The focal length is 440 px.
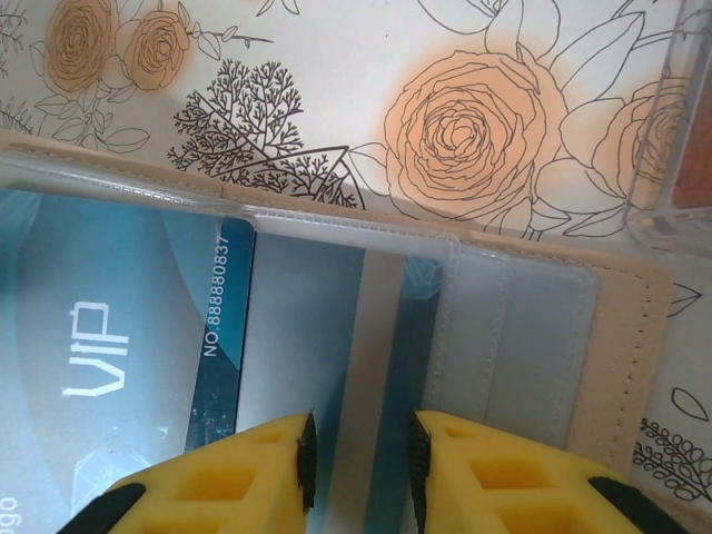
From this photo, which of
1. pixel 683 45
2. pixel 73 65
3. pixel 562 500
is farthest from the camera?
pixel 73 65

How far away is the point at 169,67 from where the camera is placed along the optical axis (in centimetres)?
13.6

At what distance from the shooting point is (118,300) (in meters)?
0.093

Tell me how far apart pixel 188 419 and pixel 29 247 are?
0.050 meters

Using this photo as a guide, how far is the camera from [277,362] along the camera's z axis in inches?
3.77

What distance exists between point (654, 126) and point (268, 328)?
0.289ft

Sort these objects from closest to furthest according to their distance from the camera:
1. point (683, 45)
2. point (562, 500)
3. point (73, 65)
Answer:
point (562, 500) < point (683, 45) < point (73, 65)

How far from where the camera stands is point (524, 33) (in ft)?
0.308

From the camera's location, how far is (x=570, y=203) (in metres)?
0.089

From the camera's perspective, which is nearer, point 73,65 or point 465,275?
point 465,275

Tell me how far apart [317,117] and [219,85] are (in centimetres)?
3.6

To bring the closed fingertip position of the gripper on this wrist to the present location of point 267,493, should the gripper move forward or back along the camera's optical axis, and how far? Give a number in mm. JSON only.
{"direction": "back", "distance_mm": 33}

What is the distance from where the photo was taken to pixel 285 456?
0.070 m

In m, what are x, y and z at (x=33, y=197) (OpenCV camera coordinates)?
(-0.068, -0.014, 0.090)

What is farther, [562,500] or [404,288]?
[404,288]

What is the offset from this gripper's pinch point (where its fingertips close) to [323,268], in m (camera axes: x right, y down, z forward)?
(-0.009, -0.035, 0.000)

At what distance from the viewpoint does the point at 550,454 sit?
6.9 cm

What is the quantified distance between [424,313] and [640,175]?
0.164 feet

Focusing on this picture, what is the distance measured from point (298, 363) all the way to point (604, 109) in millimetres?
83

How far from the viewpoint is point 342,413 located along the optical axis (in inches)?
3.72

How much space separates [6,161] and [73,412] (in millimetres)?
55

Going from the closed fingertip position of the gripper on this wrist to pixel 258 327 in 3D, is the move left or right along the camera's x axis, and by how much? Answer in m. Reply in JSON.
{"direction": "left", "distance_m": 0.023}

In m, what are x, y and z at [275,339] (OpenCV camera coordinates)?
(-0.018, 0.016, 0.096)

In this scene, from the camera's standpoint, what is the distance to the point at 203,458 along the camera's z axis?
0.070m

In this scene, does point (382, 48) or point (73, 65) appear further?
point (73, 65)

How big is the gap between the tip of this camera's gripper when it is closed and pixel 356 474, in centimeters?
1.0

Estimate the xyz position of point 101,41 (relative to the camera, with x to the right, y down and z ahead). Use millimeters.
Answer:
(-90, -79, 150)
